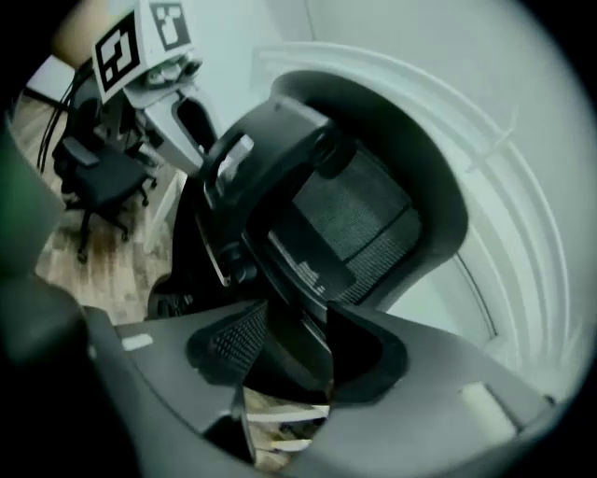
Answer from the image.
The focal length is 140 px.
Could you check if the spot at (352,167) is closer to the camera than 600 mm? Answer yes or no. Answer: No
